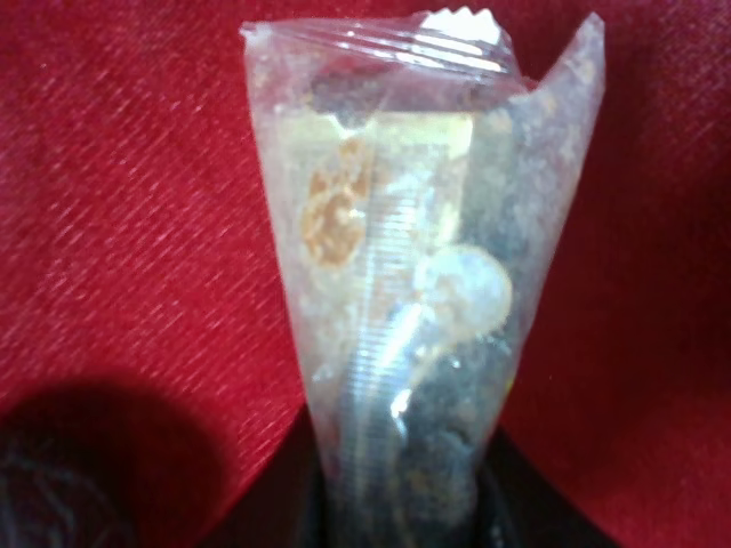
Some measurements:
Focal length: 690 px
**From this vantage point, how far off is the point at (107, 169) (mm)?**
~157 millimeters.

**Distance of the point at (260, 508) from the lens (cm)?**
~7.3 centimeters.

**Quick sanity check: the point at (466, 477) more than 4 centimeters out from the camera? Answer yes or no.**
Yes.

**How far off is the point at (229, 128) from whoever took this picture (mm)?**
~154 millimeters.

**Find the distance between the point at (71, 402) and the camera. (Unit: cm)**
~17.1 centimeters.

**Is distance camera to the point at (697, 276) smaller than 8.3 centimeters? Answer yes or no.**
No.

